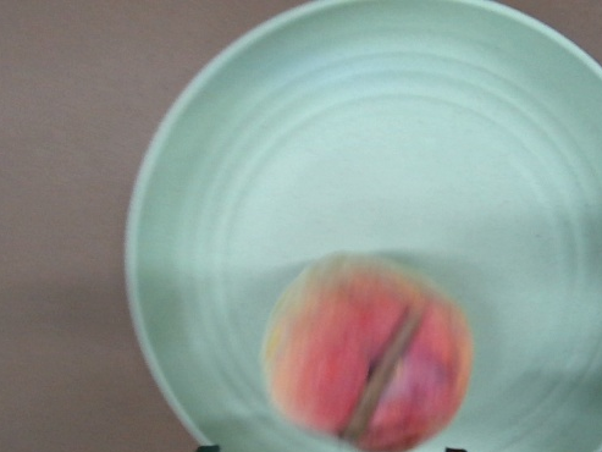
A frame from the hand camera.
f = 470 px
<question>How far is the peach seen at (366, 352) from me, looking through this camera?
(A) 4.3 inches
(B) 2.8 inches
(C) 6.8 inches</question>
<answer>(C)</answer>
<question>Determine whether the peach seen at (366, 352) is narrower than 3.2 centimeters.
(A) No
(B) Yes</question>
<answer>(A)</answer>
